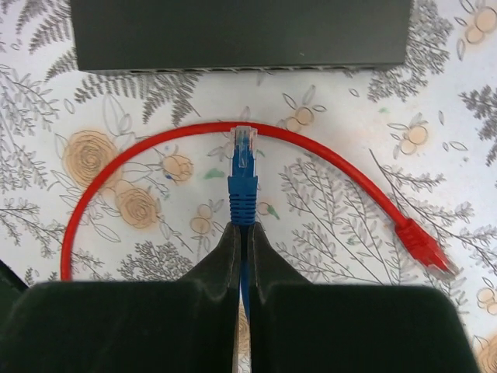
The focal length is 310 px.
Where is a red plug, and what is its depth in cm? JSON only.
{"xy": [420, 244], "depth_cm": 16.6}
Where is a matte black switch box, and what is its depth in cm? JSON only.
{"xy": [151, 35], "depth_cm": 14.5}
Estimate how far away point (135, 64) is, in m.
0.15
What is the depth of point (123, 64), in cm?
15.0
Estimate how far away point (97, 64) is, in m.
0.15
